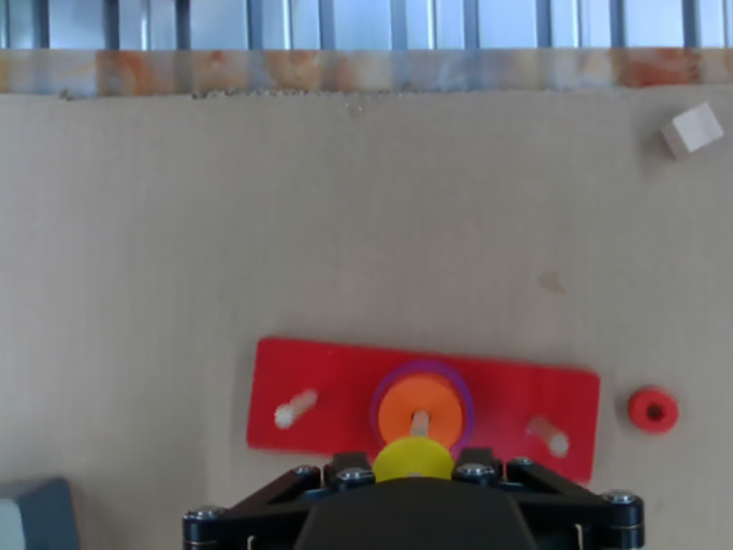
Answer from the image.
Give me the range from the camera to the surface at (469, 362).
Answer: Its depth is about 35.2 cm.
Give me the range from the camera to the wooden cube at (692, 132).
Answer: Its depth is about 33.8 cm.
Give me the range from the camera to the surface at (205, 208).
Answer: Its depth is about 37.9 cm.
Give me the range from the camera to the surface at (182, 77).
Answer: Its depth is about 38.8 cm.
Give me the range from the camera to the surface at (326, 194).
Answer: Its depth is about 37.3 cm.
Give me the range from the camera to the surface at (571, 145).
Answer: Its depth is about 36.2 cm.
